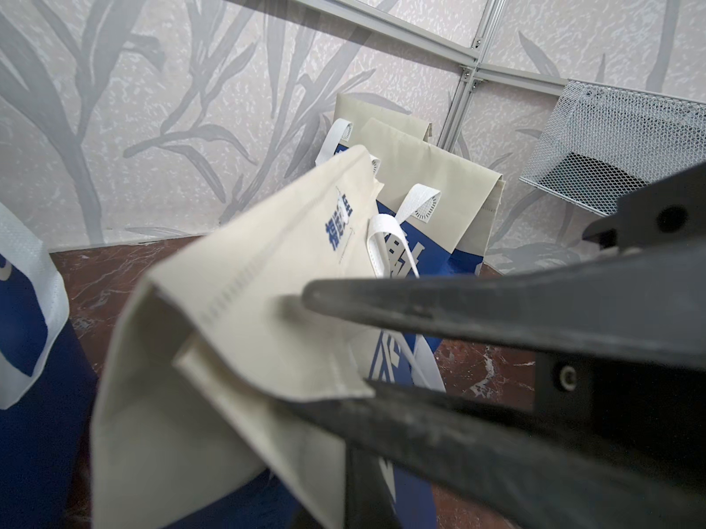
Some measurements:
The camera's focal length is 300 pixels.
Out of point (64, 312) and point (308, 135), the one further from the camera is point (308, 135).
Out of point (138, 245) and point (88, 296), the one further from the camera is point (138, 245).
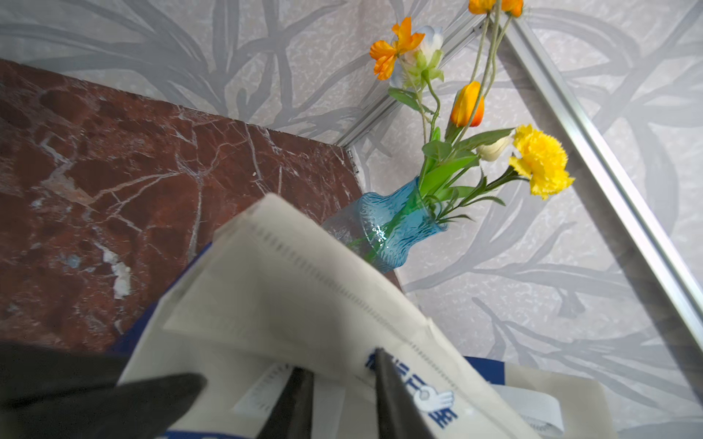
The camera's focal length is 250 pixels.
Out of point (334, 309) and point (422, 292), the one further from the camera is point (422, 292).
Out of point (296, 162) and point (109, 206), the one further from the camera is point (296, 162).
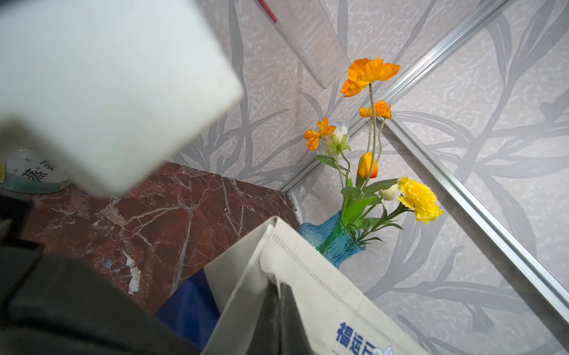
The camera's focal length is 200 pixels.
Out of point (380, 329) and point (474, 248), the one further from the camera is point (474, 248).
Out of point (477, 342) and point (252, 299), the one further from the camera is point (477, 342).
